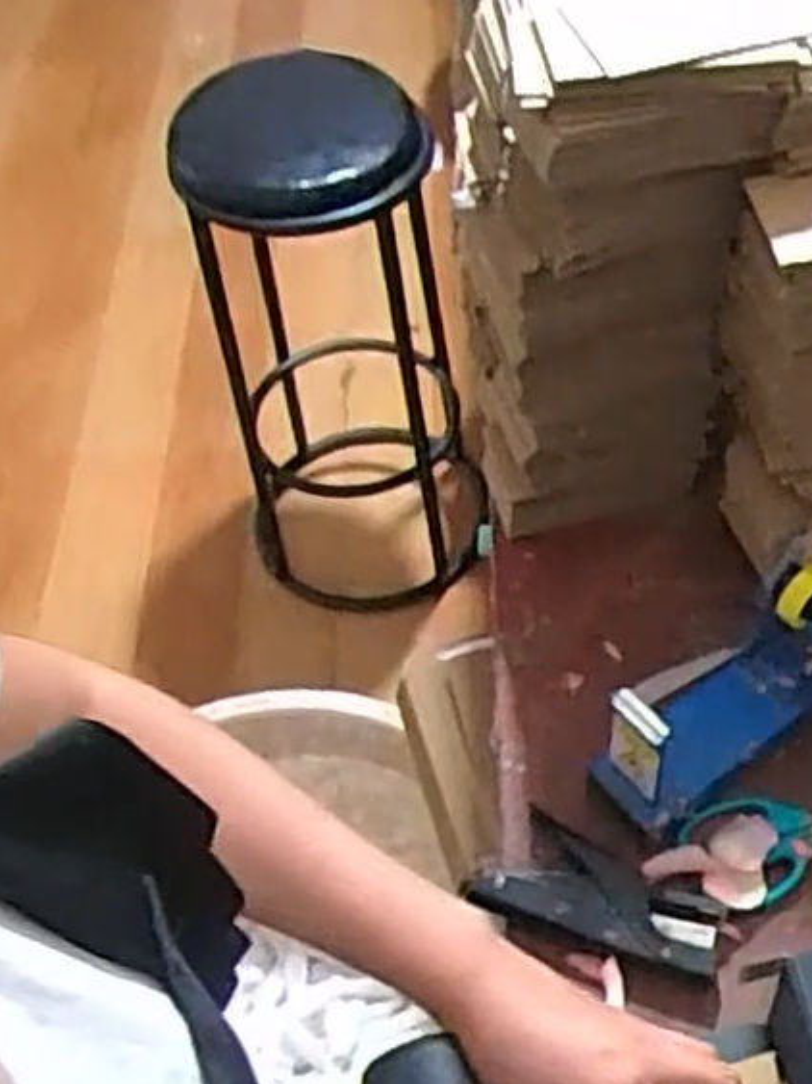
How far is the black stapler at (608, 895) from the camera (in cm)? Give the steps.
Edge pixels: (487, 868), (708, 982)
True size ~ 15.3 cm
Apparent size = sqrt((708 - 487)**2 + (982 - 868)**2) = 249 px
Focal length ~ 1270 px
Depth = focal length * true size / apparent size = 1270 * 15.3 / 249 = 78.0 cm
